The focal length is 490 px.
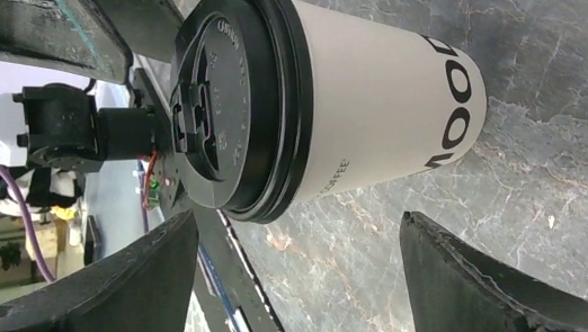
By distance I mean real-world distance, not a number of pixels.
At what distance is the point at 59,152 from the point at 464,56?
0.426 meters

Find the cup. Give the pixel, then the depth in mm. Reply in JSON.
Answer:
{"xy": [370, 115], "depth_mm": 169}

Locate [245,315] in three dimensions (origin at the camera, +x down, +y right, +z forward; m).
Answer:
(0.136, -0.044, 0.442)

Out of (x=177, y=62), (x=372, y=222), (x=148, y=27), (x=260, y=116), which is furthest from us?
(x=372, y=222)

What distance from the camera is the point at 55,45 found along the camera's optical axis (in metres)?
0.186

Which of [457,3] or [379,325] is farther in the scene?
[379,325]

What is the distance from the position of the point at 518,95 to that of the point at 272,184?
0.399ft

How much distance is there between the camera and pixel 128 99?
2.228 ft

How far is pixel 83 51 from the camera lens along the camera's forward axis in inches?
7.24

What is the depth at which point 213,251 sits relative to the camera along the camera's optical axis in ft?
1.592

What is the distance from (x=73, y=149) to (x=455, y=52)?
0.420 m

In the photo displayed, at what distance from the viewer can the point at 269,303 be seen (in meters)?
0.404

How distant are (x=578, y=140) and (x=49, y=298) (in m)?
0.190

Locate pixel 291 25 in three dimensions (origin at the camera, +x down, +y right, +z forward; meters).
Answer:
(-0.044, -0.001, 0.152)

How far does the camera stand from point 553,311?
7.2cm

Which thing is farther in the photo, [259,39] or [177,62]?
[177,62]

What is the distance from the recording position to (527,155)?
207 mm

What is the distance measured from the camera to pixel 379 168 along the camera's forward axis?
0.186m
